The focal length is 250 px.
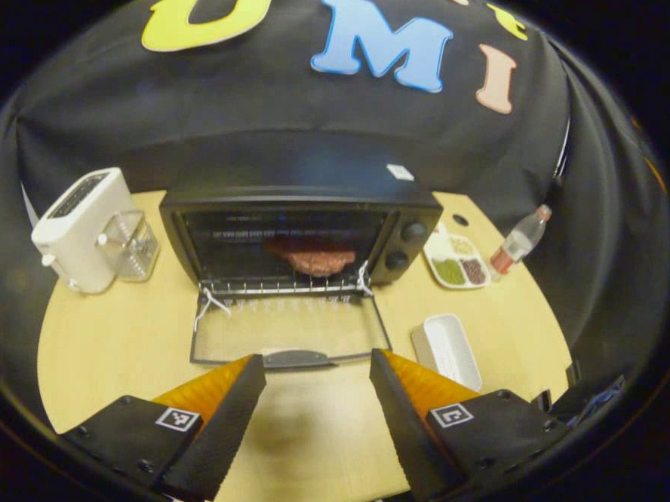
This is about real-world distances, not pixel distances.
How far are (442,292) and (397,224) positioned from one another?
0.22 m

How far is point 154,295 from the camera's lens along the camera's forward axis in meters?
0.32

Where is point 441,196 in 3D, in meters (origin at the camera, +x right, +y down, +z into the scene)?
(0.354, -0.202, 0.722)

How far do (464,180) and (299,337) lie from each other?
76.2cm

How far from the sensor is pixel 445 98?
1.568 feet

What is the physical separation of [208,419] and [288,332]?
26.5 centimetres

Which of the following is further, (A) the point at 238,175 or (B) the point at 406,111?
(B) the point at 406,111

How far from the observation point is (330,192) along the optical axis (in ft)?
0.88

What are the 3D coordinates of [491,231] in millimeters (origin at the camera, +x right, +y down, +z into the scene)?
(483, -69, 628)

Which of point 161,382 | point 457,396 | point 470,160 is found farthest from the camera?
point 470,160

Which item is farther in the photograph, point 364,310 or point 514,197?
point 514,197

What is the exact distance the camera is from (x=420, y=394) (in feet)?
0.29

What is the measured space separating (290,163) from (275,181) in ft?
0.21

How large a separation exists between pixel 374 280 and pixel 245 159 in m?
0.29

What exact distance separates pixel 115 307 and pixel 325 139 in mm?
524

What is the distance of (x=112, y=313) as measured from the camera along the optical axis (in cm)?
26.9

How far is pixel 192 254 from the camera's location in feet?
0.94

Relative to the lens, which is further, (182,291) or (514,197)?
(514,197)

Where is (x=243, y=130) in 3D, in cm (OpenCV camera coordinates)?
(-20.4, -31.9, 46.3)

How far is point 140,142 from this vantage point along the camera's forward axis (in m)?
0.39

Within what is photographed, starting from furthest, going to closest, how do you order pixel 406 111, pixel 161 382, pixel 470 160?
pixel 470 160, pixel 406 111, pixel 161 382

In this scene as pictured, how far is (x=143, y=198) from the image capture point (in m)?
0.49

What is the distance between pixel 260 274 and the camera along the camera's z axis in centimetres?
35.2
